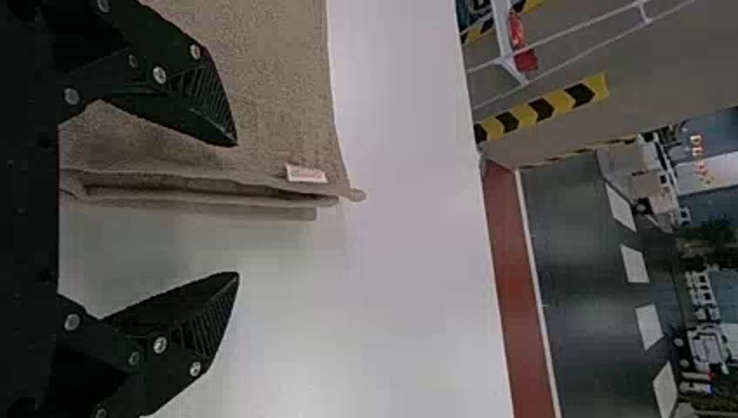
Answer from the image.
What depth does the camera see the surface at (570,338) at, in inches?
123 in.
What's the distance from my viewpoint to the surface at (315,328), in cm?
25 cm.
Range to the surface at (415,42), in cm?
43 cm.
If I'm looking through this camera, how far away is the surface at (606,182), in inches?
236 in.
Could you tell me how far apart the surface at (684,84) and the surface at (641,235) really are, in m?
6.85 m.
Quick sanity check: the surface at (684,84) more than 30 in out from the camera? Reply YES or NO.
YES.
